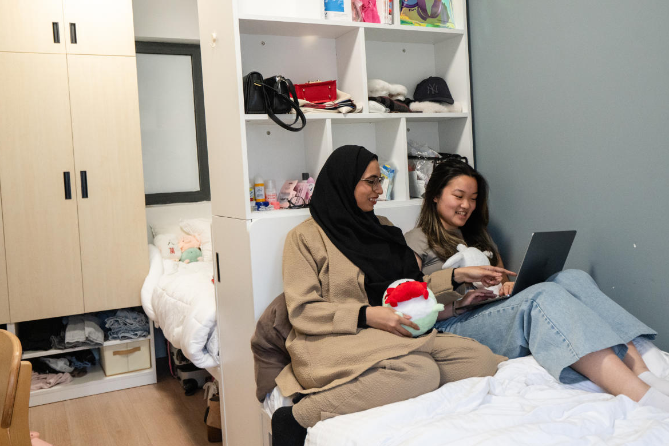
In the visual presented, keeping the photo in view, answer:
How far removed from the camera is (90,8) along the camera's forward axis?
10.9 ft

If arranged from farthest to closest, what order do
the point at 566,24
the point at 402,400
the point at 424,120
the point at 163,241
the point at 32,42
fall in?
the point at 163,241, the point at 32,42, the point at 424,120, the point at 566,24, the point at 402,400

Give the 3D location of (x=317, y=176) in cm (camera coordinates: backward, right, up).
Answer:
(-219, -6, 17)

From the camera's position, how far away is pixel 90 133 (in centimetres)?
334

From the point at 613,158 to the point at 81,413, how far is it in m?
2.83

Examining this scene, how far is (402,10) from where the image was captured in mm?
2335

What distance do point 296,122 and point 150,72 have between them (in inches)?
88.9

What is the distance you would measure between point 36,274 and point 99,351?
72 centimetres

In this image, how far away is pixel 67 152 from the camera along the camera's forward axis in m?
3.30

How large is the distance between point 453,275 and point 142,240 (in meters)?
2.15

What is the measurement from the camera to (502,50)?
7.41 ft

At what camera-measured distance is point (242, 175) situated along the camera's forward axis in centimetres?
203

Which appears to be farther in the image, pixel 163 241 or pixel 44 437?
pixel 163 241

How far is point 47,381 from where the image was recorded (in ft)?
11.2

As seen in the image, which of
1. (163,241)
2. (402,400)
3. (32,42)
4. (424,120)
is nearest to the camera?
(402,400)

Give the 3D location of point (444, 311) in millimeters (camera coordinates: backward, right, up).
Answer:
(-2010, 374, -299)

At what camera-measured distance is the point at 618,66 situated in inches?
70.9

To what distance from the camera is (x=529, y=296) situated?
174 centimetres

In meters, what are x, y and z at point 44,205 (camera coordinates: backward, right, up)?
(-3.28, -1.55, 0.10)

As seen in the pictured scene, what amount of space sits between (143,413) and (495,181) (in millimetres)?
2125

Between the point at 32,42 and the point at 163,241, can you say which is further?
the point at 163,241

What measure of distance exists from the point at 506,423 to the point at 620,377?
0.39 metres

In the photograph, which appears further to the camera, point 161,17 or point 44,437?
point 161,17
